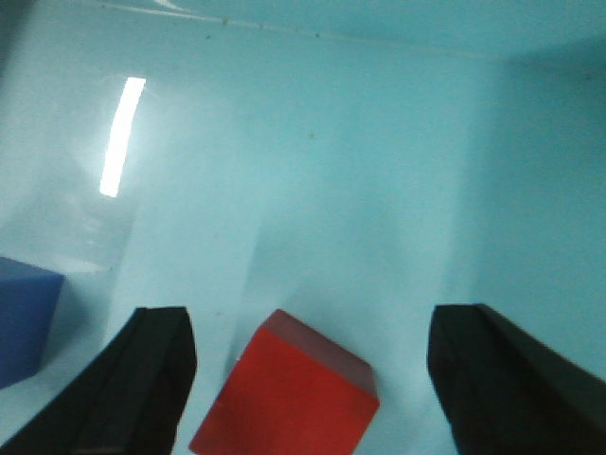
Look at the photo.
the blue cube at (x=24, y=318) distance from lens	148 mm.
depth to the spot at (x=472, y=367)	88 mm.
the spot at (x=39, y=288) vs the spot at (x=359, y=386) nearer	The spot at (x=359, y=386).
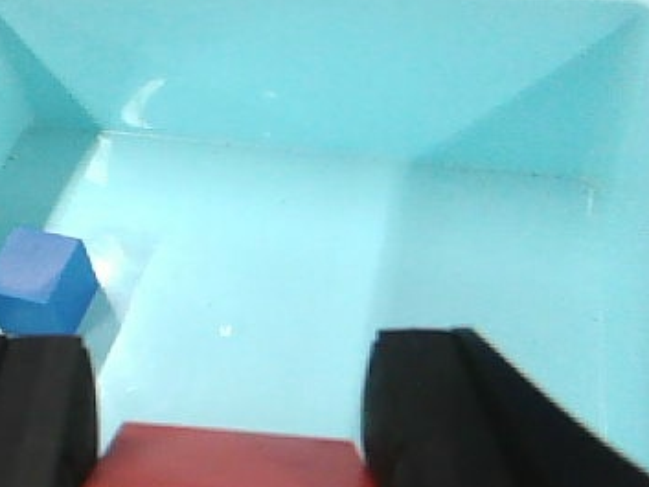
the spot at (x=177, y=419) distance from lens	374 mm.
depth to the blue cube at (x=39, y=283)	372 mm.
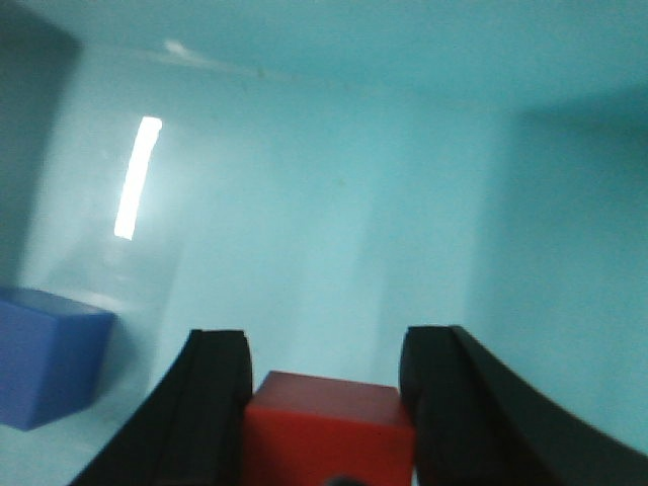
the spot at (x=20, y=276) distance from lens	197 mm.
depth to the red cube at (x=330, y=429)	86 mm.
